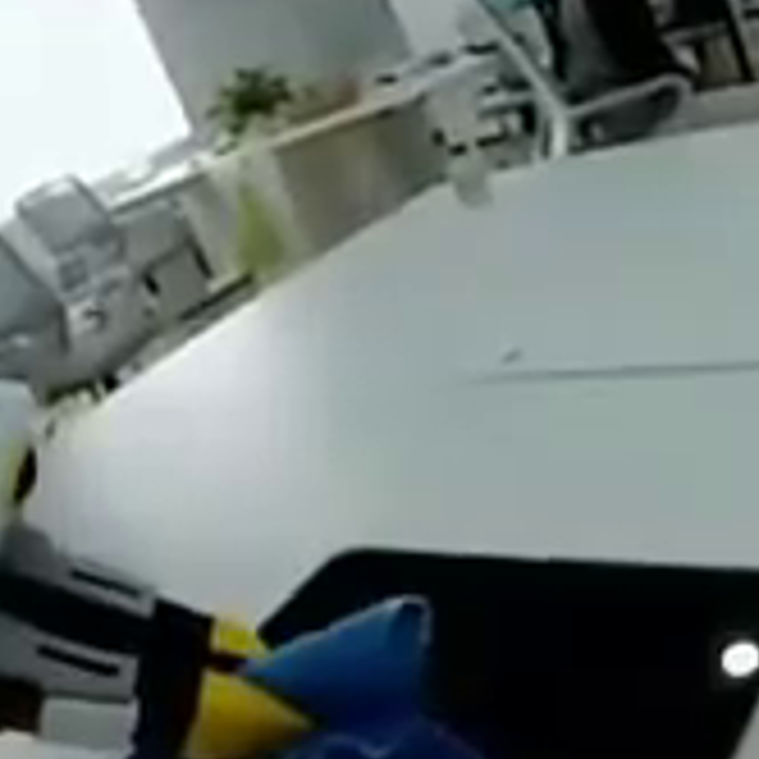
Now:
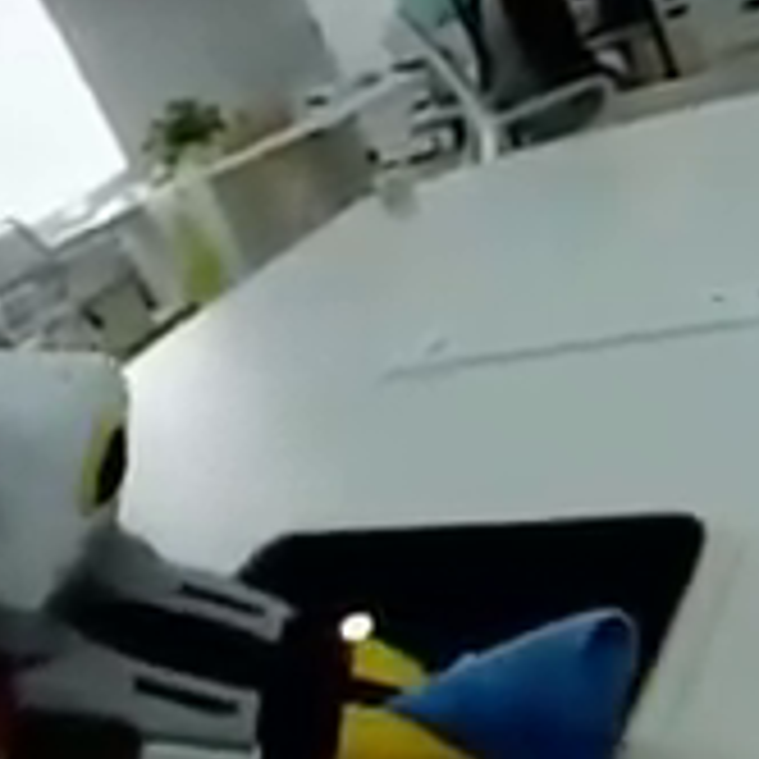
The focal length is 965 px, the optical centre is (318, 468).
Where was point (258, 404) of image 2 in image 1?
[313, 404]
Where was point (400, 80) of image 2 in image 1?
[471, 62]
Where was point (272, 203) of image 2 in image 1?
[339, 179]
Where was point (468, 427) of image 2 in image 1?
[541, 446]
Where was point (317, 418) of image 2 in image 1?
[382, 419]
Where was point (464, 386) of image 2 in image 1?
[536, 400]
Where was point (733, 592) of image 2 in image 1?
out of view
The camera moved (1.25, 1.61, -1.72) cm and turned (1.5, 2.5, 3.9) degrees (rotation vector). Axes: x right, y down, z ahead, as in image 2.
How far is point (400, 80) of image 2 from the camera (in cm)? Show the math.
In image 1: (471, 62)
Lens distortion: too large to triangulate
Depth ≈ 447.0 cm
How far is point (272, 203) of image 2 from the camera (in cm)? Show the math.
In image 1: (339, 179)
Lens distortion: too large to triangulate
Depth ≈ 415.8 cm
